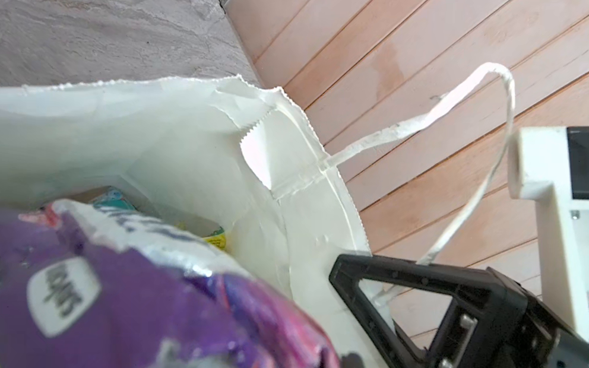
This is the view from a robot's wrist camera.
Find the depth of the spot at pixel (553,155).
164 mm

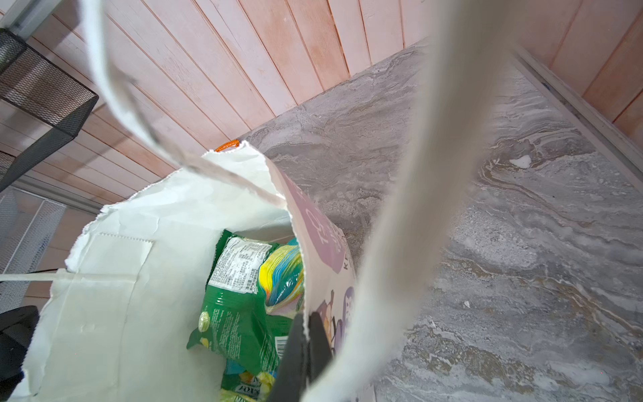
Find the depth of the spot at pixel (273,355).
199 mm

